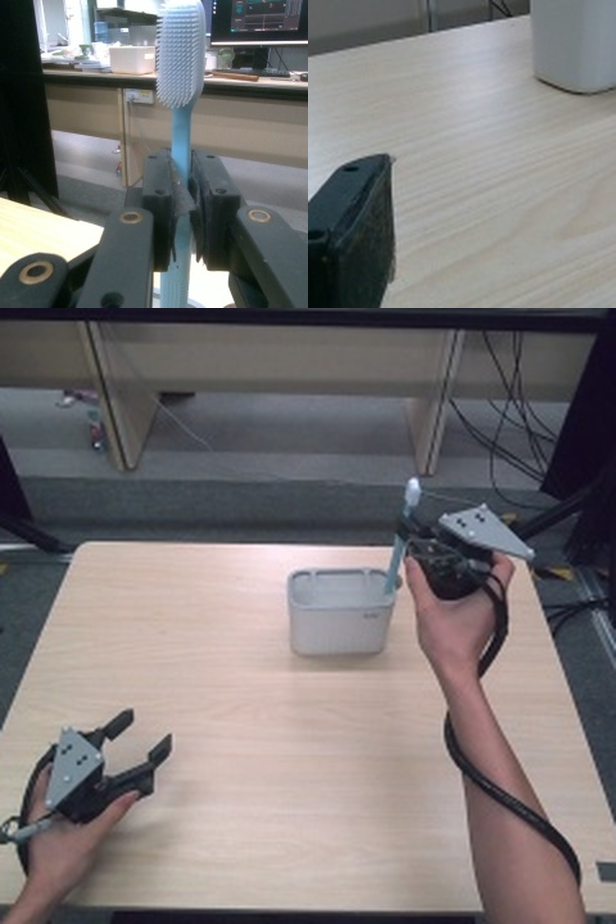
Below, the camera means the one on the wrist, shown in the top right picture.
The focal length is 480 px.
1. Along the camera's depth axis, how much farther is the spot at pixel (344,25) than the spot at pixel (495,47)?
(a) 224.3 centimetres
(b) 111.9 centimetres
b
2. camera to the spot at pixel (608,238) distance pls
(a) 35.3 centimetres
(b) 20.2 centimetres
b
3. Which lies at a shorter distance from the camera: the spot at pixel (383,186) or the spot at pixel (522,144)?
(a) the spot at pixel (383,186)
(b) the spot at pixel (522,144)
a
4. How far do you reckon the spot at pixel (606,128) is from the spot at pixel (495,47)?
(a) 4.3 centimetres
(b) 41.8 centimetres
(c) 19.6 centimetres
(d) 9.2 centimetres
c
5. Is it the case that the spot at pixel (606,128) is closer to the camera than the spot at pixel (324,11)?
(a) Yes
(b) No
a
